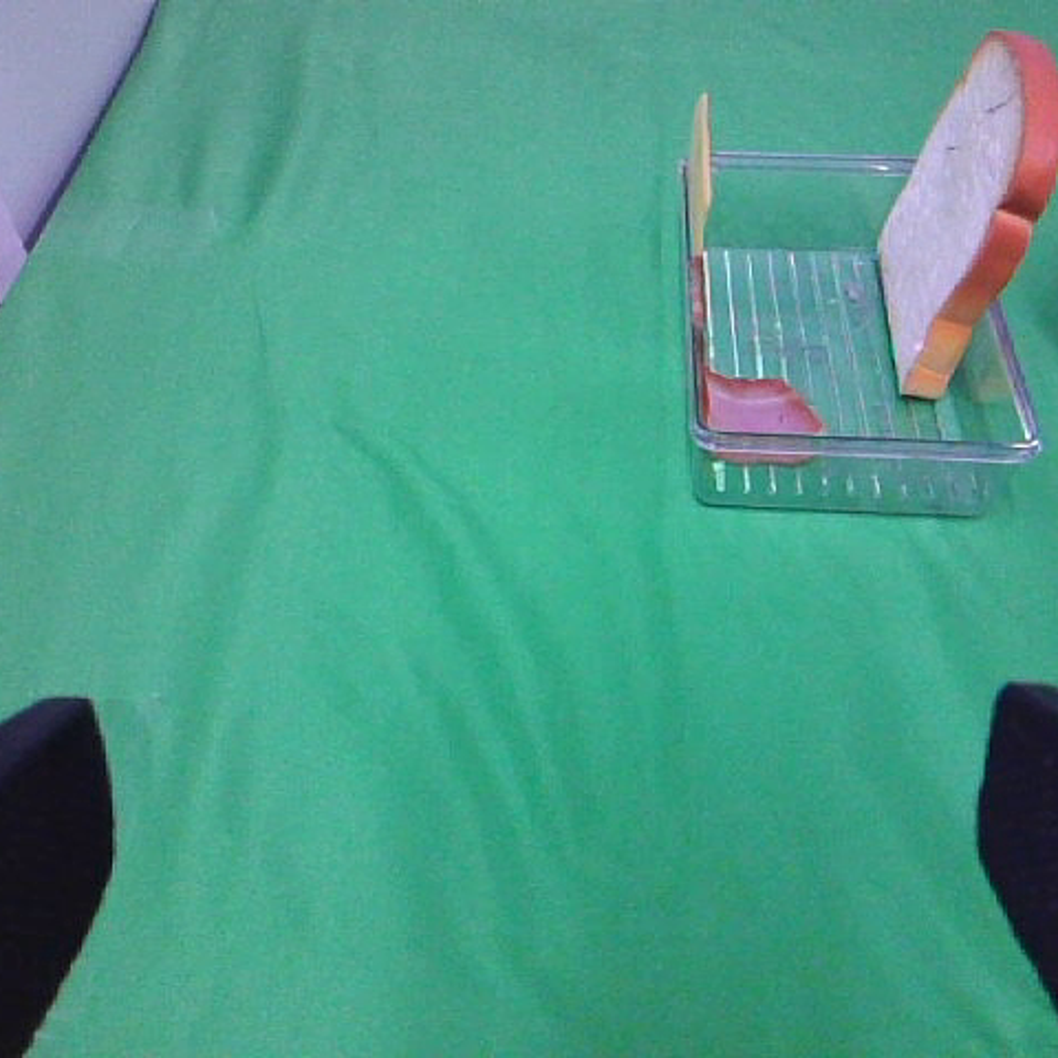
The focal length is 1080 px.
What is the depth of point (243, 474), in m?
0.467
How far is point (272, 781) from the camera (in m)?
0.378
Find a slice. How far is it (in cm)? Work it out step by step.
Location: (957, 230)
Edges: (895, 357), (1048, 50)
Size in pixels = √((1048 - 895)² + (357 - 50)²) = 343 px
Real size ≈ 13.9 cm
Distance = focal length · real size / size in pixels = 1080 · 13.9 / 343 = 43.8 cm
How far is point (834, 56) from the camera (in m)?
0.695
